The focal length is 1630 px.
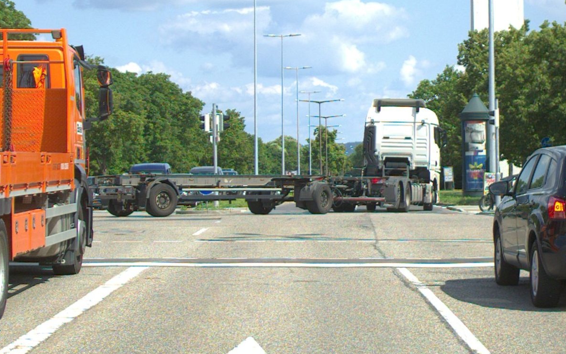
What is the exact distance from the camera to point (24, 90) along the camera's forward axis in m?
19.6

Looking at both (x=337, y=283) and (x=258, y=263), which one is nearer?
(x=337, y=283)

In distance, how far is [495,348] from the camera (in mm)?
12568

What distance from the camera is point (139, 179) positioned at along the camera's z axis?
43.4m

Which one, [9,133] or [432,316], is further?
[9,133]

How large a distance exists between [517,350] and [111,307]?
5170 mm

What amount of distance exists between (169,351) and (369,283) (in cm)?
652

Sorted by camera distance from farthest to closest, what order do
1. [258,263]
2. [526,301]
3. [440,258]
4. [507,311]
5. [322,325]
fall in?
[440,258] > [258,263] > [526,301] > [507,311] > [322,325]

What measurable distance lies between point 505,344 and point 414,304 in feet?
10.7

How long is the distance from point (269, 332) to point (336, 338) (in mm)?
674

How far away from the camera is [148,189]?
1693 inches

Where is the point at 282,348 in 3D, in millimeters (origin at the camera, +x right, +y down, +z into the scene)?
(-7, 1324, 12683)

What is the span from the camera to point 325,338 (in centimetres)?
1342

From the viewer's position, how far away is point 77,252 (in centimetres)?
1902

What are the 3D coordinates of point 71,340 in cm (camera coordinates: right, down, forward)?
(-174, 134, 1342)

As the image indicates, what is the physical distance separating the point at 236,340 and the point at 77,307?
3585mm

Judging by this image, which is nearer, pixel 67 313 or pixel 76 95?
pixel 67 313

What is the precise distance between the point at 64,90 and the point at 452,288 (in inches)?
214

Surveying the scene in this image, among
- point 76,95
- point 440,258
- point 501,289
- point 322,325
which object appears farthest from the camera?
point 440,258

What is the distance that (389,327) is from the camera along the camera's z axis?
46.5ft

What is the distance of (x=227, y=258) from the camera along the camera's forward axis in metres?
23.5

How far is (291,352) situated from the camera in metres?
12.5

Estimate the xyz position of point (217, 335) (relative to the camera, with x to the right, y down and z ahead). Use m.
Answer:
(-0.55, 1.31, 13.66)
